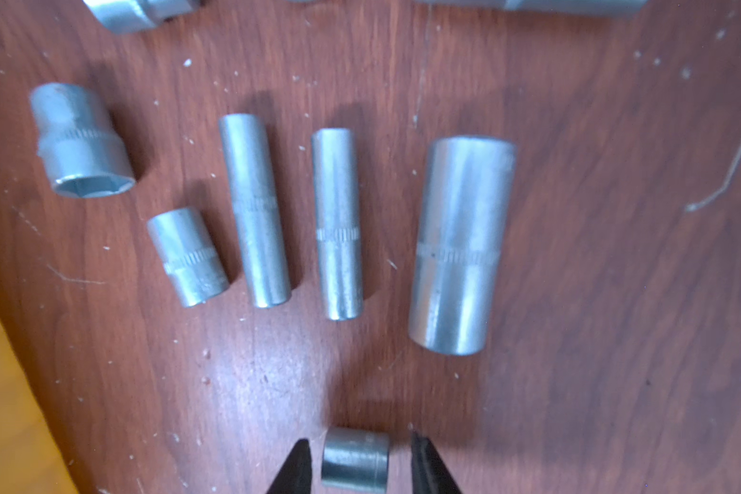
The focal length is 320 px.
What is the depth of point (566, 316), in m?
0.089
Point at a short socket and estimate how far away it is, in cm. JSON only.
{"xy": [355, 461], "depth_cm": 9.5}
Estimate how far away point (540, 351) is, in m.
0.091
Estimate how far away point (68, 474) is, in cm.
12.3
